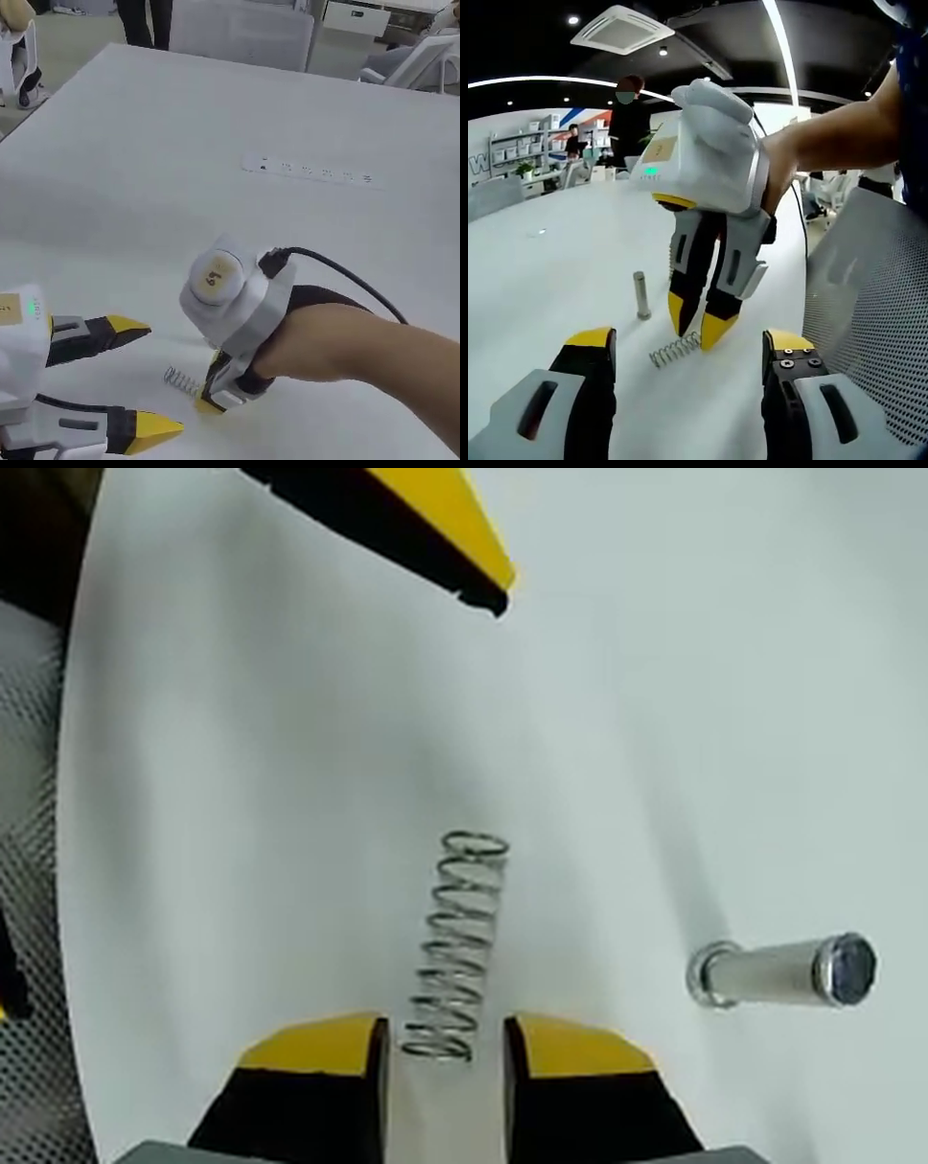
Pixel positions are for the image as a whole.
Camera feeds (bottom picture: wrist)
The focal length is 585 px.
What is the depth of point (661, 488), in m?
0.175
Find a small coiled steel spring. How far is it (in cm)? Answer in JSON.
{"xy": [461, 944], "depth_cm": 12.9}
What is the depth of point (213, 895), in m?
0.138
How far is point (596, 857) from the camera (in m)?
0.133
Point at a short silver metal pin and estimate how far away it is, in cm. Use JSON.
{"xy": [782, 972], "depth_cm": 8.0}
